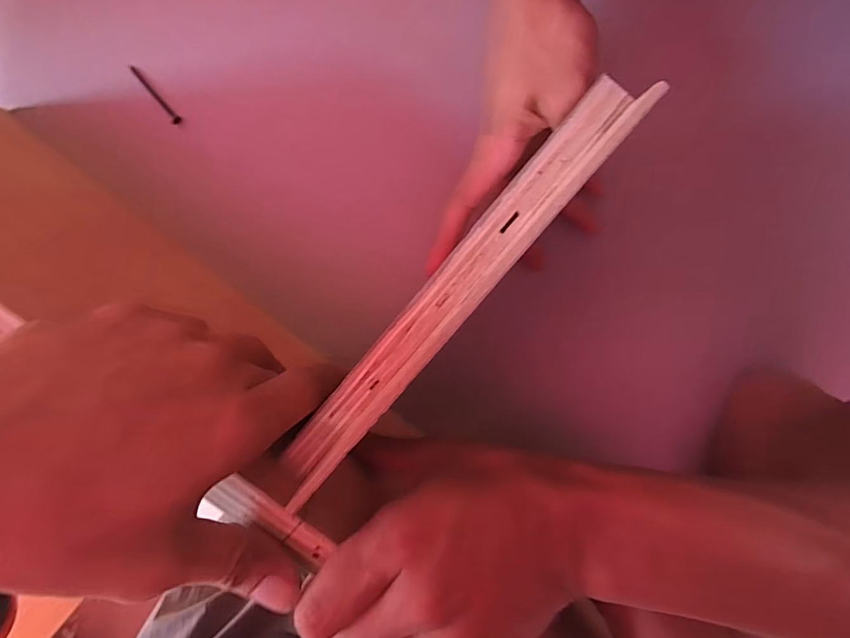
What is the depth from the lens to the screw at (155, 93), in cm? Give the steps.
Edges: (129, 65), (180, 125)
True size across the view ≈ 5.6 cm
Size in the image = √((180 - 129)² + (125 - 65)²) = 79 px
Focal length ≈ 460 px
Distance from the camera = focal length × true size / size in the image = 460 × 5.6 / 79 = 32.6 cm
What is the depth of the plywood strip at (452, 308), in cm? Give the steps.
Edges: (662, 80), (287, 510)
True size across the view ≈ 23.5 cm
Size in the image = √((662 - 287)² + (510 - 80)²) = 571 px
Distance from the camera = focal length × true size / size in the image = 460 × 23.5 / 571 = 18.9 cm
